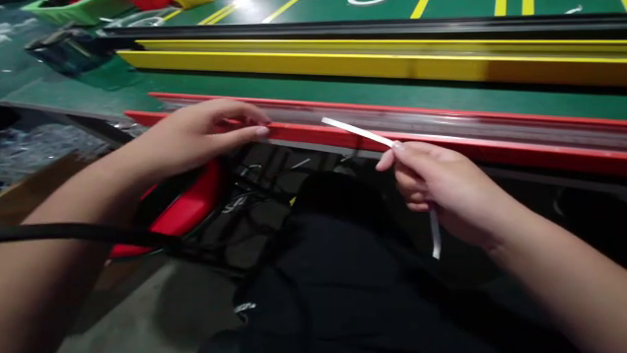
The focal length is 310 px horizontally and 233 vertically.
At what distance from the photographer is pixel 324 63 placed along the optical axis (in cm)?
46.3

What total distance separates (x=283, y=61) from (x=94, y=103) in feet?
1.377

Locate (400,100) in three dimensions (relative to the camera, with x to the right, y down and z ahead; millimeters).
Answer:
(127, -146, 415)

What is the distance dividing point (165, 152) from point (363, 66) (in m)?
0.306

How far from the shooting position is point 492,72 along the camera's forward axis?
35.5 centimetres

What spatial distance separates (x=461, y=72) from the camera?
37.4 centimetres

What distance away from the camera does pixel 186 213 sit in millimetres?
688

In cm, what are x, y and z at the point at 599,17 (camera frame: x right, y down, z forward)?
(49.1, -35.2, 37.1)

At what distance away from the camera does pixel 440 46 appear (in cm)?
40.4

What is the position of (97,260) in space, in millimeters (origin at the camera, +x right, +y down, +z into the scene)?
(-175, 84, 335)

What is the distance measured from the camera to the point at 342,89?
0.463 m

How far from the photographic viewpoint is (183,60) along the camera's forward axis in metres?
0.623

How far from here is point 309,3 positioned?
705mm

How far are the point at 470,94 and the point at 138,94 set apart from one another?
2.079 ft

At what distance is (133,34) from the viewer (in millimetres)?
781
